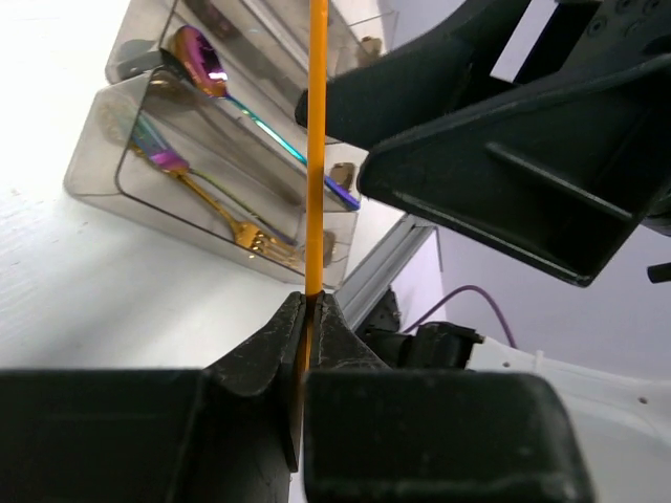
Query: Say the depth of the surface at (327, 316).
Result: About 11.5 cm.
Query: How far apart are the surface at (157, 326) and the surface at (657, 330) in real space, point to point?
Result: About 70.8 cm.
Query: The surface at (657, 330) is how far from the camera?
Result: About 62.1 cm.
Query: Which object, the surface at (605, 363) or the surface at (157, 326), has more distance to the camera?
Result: The surface at (605, 363).
